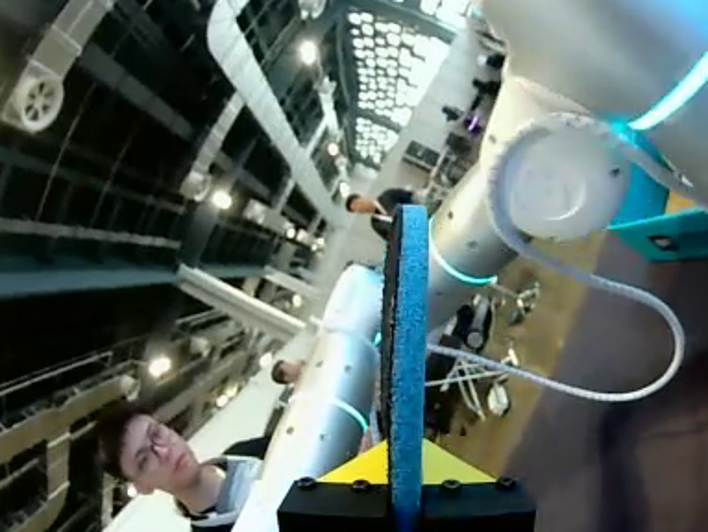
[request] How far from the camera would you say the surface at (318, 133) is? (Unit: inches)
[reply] about 315.6 in
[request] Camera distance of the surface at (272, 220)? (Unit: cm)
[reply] about 802.0 cm
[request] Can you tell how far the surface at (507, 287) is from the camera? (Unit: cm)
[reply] about 353.7 cm
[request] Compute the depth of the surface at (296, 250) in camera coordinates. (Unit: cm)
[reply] about 806.1 cm
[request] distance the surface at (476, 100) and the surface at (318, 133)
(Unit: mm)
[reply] about 3313 mm
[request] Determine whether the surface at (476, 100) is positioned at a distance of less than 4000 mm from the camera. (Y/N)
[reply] N
